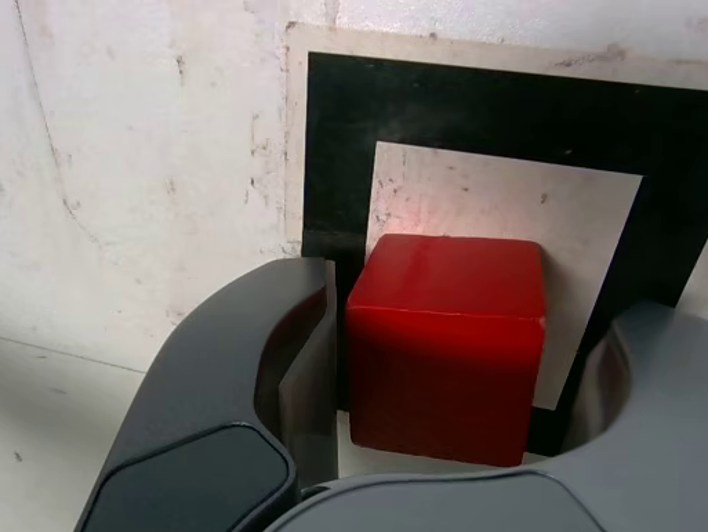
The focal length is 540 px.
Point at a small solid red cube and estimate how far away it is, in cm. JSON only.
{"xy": [445, 317], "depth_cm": 11.0}
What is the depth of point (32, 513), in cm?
27.8
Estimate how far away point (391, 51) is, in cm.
12.1
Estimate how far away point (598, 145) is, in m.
0.12
